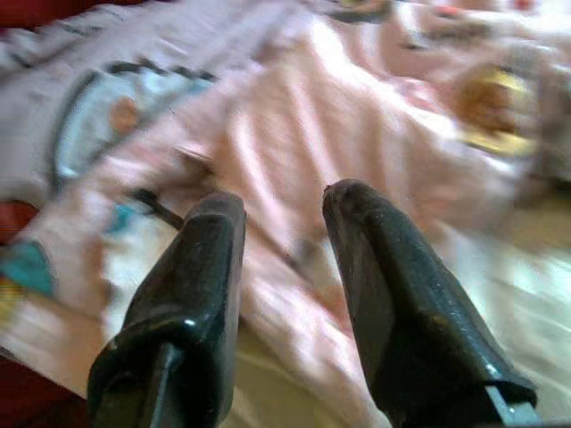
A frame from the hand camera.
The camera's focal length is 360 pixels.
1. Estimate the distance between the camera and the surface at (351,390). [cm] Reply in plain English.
From where the picture was taken, the surface at (351,390) is about 17.6 cm away.
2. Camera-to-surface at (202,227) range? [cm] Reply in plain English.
The distance between the lens and the surface at (202,227) is 7.0 cm.
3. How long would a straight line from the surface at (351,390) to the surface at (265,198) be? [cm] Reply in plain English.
The 3D distance between the surface at (351,390) and the surface at (265,198) comes to 10.8 cm.
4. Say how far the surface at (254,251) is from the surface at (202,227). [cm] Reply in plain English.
The surface at (254,251) and the surface at (202,227) are 12.5 cm apart.
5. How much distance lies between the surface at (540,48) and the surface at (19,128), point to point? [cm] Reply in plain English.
The 3D distance between the surface at (540,48) and the surface at (19,128) comes to 38.1 cm.
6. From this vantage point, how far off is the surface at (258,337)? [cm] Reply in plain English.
Judging by eye, the surface at (258,337) is 18.9 cm from the camera.
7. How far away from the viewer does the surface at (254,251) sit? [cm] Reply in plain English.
The distance from the camera to the surface at (254,251) is 19.4 cm.
